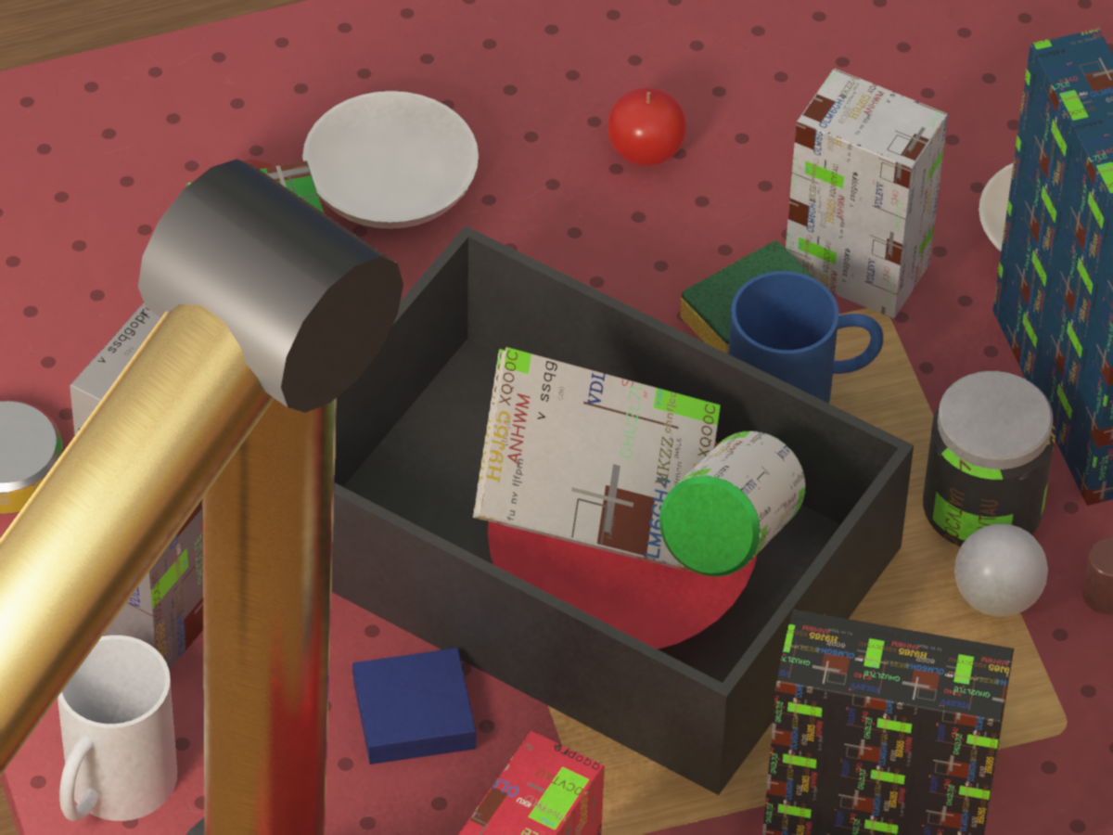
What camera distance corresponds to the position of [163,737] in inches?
126.08

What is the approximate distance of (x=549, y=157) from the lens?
364.2cm

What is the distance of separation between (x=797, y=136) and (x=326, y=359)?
2.985 ft

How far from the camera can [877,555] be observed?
336.1cm

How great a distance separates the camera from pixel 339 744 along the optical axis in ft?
10.798

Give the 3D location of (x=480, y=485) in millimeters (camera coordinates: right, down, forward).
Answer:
(-53, 48, 3263)

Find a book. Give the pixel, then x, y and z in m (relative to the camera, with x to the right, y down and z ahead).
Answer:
(587, 455), at (0.022, 0.027, 3.296)

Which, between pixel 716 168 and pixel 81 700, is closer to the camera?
pixel 81 700

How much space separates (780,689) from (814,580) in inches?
7.49

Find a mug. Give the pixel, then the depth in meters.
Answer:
[796, 331], 3.499 meters

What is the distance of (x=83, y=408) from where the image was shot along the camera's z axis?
3113 mm

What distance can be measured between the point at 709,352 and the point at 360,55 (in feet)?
1.624

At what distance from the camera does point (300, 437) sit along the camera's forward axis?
2.679 m

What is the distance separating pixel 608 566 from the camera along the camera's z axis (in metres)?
3.342

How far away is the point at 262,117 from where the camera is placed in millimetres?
3663

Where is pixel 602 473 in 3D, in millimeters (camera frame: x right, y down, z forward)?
(32, 40, 3300)

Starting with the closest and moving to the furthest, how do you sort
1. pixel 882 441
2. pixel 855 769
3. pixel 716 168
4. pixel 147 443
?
pixel 147 443 < pixel 855 769 < pixel 882 441 < pixel 716 168

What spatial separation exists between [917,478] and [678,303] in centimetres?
24.1

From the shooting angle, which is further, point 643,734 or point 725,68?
point 725,68
